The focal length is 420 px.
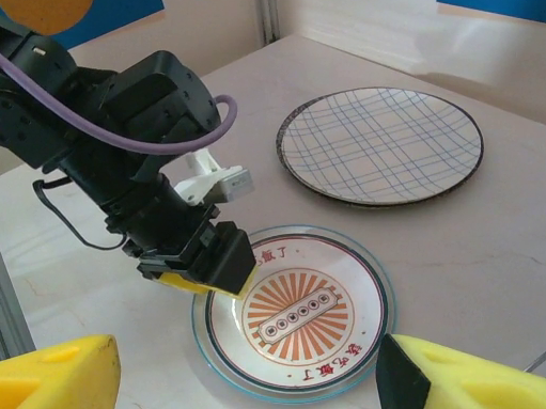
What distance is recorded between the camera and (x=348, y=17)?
79.5cm

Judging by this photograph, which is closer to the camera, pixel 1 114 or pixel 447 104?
pixel 1 114

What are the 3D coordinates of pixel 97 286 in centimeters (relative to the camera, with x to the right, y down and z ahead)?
(-21.2, 9.9, 49.2)

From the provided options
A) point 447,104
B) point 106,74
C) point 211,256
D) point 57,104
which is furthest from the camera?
point 447,104

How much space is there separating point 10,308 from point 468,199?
1.881 feet

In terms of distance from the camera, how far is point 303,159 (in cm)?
57.8

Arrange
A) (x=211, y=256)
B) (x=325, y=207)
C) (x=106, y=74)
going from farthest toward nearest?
(x=325, y=207) → (x=211, y=256) → (x=106, y=74)

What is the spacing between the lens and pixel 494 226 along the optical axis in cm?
49.5

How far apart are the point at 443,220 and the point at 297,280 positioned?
193 millimetres

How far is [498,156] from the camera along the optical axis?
0.577 meters

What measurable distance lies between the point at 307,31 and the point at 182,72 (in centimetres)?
68.8

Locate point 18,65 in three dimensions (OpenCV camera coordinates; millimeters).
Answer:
(-158, -86, 249)

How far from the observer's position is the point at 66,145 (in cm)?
27.0

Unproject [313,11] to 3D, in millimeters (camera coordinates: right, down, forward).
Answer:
(81, -392, 855)

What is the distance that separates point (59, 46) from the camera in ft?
0.929

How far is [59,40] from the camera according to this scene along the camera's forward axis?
0.692 metres

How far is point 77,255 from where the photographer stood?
1.745ft

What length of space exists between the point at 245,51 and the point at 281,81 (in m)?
0.231

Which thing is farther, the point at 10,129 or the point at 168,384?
the point at 168,384

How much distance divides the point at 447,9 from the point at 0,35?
612mm

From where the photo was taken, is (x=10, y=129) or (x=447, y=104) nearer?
(x=10, y=129)

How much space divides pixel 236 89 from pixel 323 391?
584 mm

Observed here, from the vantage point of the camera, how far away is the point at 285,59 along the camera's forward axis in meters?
0.853
